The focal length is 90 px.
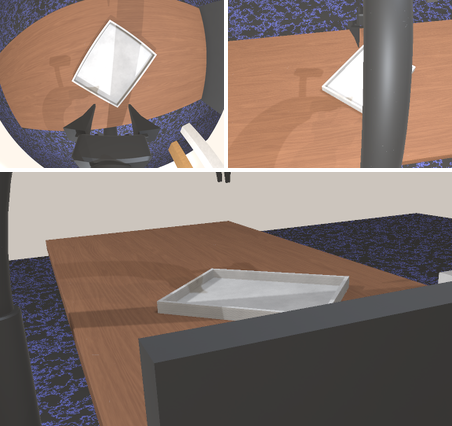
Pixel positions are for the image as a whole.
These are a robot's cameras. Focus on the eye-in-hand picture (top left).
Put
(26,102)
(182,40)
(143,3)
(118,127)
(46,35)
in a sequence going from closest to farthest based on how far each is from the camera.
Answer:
1. (143,3)
2. (46,35)
3. (182,40)
4. (26,102)
5. (118,127)

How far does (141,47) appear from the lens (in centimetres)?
31.7

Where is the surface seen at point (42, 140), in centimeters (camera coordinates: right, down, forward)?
(-174.4, 141.9, 157.6)

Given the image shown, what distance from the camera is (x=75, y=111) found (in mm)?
399

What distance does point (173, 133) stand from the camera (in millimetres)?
1634

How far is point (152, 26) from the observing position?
0.293 metres

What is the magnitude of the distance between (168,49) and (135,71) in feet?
0.577

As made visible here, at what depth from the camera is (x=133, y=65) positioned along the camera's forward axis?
0.339m

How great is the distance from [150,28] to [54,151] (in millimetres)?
3017

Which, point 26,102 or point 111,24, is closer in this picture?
point 111,24

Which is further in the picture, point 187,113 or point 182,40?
point 187,113

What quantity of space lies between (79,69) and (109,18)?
0.218 m

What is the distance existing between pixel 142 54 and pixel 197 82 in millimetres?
397

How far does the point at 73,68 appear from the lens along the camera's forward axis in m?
0.335

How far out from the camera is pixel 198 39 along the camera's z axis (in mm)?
303

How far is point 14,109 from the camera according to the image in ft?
1.299

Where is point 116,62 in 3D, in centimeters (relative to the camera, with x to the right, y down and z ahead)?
(1.8, -8.0, 33.3)
